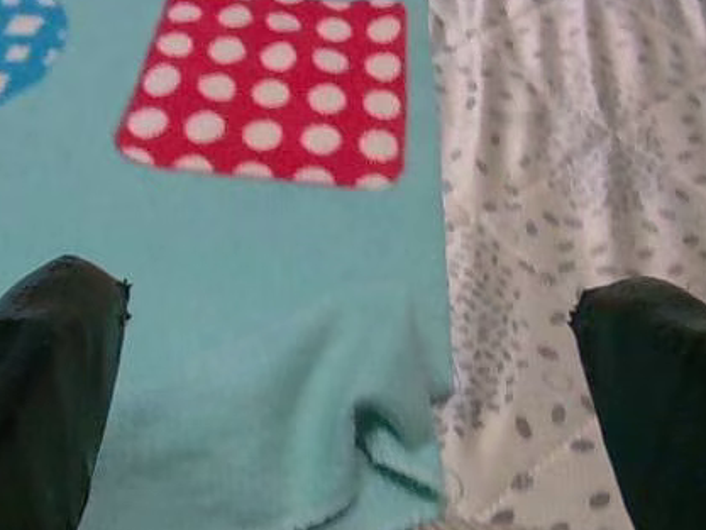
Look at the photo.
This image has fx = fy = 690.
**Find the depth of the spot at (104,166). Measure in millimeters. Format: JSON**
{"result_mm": 302}

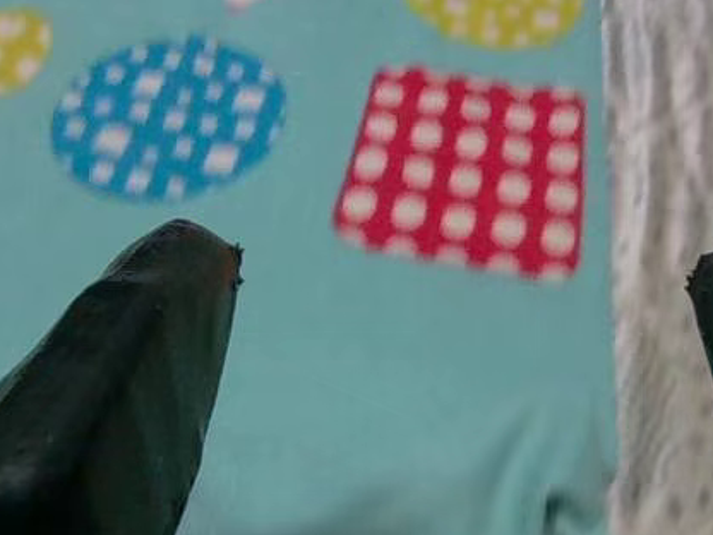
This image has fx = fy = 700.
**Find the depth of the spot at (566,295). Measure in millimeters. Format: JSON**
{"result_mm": 357}

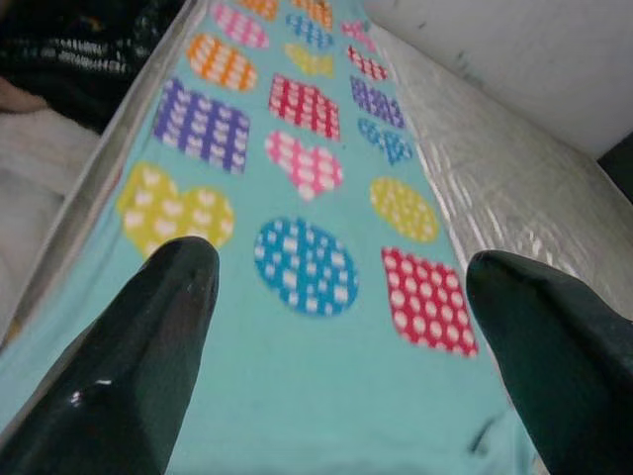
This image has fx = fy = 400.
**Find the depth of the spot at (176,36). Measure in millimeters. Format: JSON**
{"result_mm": 619}

